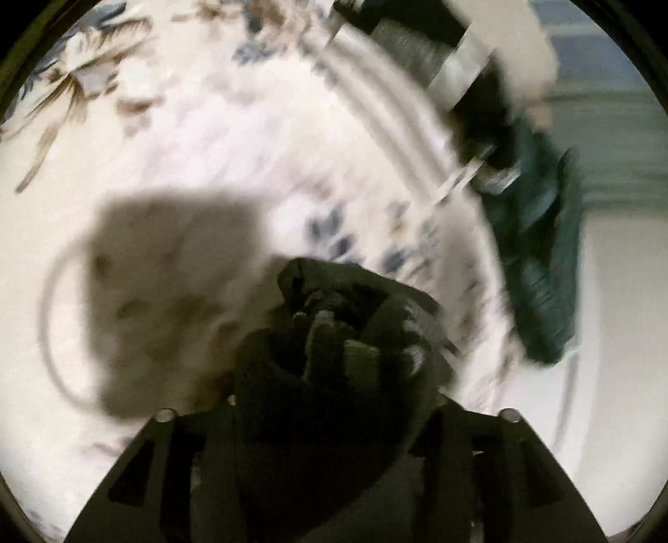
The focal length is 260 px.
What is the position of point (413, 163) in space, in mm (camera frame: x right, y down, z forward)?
(87, -134, 258)

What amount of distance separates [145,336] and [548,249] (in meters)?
0.668

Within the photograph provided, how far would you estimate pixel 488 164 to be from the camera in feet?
0.684

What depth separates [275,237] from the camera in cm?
16.3

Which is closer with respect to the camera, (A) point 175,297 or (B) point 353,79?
(A) point 175,297

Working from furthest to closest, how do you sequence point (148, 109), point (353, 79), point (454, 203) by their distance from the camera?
point (454, 203) > point (353, 79) > point (148, 109)

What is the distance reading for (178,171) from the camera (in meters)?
0.115

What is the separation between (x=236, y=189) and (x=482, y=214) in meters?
0.536

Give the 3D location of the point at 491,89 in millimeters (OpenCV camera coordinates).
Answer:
(130, -161, 137)

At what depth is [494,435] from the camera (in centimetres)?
6.0

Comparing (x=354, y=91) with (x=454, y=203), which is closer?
(x=354, y=91)

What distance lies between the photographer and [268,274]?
16.0 centimetres

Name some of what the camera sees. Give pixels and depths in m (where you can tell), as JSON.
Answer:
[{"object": "dark garment", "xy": [334, 359]}, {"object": "floral bedsheet", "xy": [209, 146], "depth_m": 0.126}]

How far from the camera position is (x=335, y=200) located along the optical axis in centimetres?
20.0

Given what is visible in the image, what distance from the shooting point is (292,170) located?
170 mm

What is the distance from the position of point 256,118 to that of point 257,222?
3.04 inches

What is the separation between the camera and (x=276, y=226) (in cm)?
16.4

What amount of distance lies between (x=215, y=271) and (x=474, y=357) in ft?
1.657
